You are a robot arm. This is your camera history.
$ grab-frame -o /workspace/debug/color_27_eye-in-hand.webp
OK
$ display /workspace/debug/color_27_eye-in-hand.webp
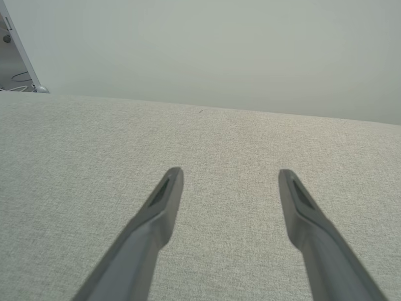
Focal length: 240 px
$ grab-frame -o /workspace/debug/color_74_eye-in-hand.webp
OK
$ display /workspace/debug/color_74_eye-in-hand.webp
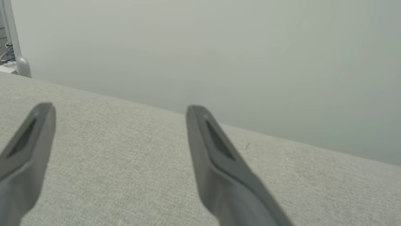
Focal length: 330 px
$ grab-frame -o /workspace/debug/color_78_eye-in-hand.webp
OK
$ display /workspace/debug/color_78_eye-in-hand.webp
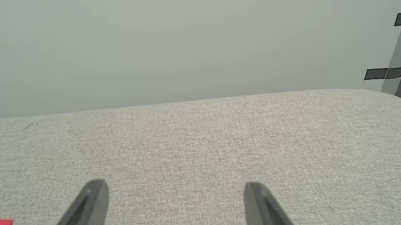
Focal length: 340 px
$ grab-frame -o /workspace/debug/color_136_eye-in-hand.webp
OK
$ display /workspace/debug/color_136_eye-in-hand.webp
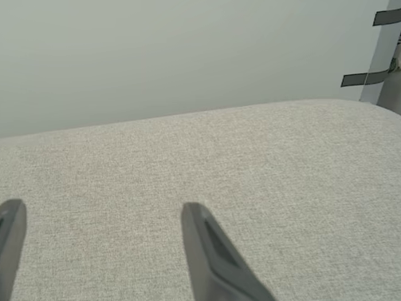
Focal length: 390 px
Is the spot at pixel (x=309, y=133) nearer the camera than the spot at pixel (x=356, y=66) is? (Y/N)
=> Y
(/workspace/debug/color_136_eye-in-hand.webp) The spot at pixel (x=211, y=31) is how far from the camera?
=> approx. 23.7 inches
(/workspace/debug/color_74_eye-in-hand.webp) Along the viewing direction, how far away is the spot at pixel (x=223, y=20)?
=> approx. 23.1 inches
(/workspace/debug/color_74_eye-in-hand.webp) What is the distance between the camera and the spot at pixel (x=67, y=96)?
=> approx. 18.3 inches
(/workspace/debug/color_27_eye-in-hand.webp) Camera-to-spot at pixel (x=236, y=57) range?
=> approx. 23.3 inches
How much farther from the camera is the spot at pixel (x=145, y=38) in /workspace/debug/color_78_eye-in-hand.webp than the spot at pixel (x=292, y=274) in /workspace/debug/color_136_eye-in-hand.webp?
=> 11.9 inches
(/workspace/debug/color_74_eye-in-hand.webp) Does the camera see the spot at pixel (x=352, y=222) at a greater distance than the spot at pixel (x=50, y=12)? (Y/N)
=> N
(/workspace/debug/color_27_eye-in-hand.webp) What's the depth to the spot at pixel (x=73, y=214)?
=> approx. 10.2 inches
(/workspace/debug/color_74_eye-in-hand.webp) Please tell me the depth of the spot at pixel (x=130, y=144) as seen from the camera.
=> approx. 14.9 inches
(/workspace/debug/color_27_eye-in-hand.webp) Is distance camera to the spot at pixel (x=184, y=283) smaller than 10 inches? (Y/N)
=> Y
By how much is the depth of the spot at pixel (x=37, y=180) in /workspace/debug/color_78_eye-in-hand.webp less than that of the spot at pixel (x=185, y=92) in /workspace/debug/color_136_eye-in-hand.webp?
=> 14.4 inches
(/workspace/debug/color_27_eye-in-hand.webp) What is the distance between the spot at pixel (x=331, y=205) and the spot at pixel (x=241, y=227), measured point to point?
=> approx. 4.2 inches
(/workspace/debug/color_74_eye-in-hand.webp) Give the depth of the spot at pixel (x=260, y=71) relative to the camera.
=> approx. 24.4 inches
